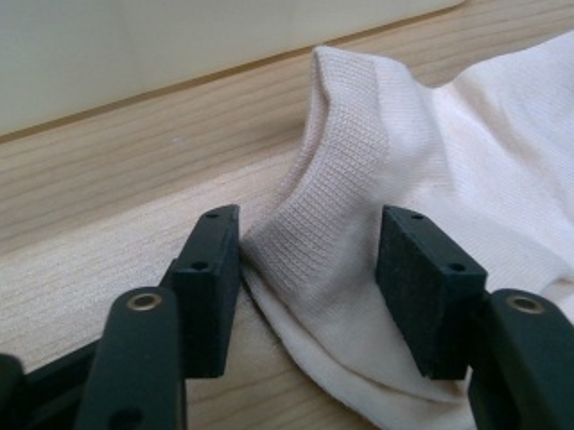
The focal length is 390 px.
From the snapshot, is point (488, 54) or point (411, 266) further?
point (488, 54)

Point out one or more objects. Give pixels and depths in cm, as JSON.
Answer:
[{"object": "ribbed cuff", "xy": [321, 224], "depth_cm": 8.8}]

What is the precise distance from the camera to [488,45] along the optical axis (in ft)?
0.569

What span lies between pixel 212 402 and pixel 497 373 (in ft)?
0.209

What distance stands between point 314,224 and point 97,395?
0.054m

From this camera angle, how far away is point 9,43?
0.100 m

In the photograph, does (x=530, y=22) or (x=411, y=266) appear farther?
(x=530, y=22)

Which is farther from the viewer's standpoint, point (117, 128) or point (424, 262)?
point (117, 128)

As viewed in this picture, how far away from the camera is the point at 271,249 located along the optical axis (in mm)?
89

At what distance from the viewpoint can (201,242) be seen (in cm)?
7.7

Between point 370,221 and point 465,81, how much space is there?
74 millimetres

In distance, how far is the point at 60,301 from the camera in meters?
0.103

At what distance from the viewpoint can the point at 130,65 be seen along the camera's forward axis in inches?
4.87

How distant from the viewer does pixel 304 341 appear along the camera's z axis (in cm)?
8.8

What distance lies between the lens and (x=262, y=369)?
99mm

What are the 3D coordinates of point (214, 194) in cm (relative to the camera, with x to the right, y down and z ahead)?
(-2.3, -0.7, 12.4)

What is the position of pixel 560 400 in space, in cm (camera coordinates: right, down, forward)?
(3.3, 2.3, 4.8)

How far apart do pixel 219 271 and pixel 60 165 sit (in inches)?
3.42
